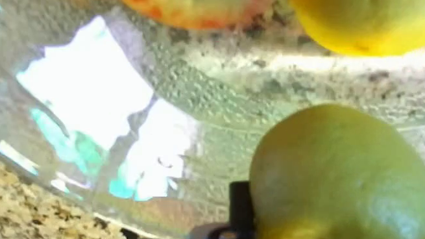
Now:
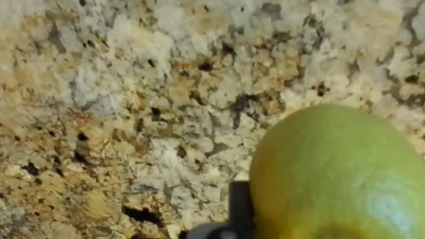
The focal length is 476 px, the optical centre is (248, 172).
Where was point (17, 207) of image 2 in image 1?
out of view
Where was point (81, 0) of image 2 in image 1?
out of view
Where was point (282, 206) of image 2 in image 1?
moved
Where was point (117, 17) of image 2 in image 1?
out of view
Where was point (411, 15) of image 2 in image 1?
out of view
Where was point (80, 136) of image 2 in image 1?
out of view
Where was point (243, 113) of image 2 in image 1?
out of view
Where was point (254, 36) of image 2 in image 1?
out of view
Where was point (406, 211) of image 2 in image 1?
moved
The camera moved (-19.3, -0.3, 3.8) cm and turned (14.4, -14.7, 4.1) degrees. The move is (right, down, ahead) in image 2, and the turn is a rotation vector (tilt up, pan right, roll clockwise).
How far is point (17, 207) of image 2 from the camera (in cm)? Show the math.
Match in image 1: out of view, so can't triangulate
Depth ≈ 37.5 cm
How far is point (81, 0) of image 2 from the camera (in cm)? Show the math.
Match in image 1: out of view, so can't triangulate
Depth ≈ 26.4 cm
